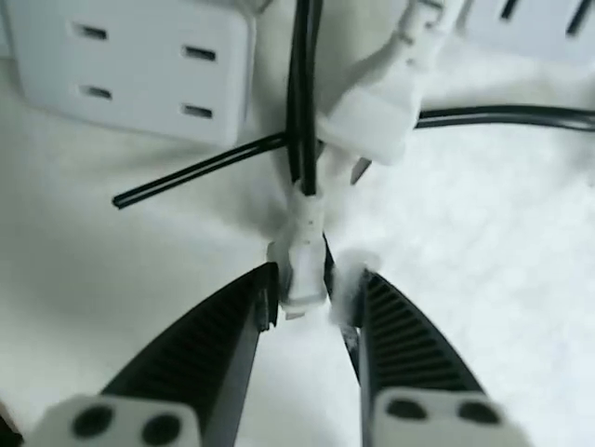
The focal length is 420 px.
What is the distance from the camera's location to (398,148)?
9.7 centimetres

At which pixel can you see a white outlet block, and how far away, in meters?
(130, 64), 0.088 meters

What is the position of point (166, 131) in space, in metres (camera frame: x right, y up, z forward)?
(-0.032, 0.021, 0.096)

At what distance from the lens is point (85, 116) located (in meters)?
0.095

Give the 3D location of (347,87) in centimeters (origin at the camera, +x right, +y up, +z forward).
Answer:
(0.9, 2.9, 9.0)

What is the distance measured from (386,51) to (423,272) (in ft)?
0.256

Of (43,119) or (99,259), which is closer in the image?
(43,119)

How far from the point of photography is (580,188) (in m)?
0.121

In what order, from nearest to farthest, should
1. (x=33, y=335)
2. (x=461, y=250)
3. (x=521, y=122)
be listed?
(x=521, y=122) → (x=461, y=250) → (x=33, y=335)

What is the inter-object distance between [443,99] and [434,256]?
0.051m

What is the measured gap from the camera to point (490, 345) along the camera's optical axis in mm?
158

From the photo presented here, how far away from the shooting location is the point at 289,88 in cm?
10.1

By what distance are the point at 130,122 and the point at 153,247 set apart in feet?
0.165

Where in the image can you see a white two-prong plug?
(303, 270)

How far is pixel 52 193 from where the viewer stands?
0.124 meters

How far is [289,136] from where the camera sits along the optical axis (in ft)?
0.358

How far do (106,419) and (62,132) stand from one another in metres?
0.078

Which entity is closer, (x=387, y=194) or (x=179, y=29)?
(x=179, y=29)

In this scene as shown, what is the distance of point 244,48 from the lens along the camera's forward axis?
0.088 metres
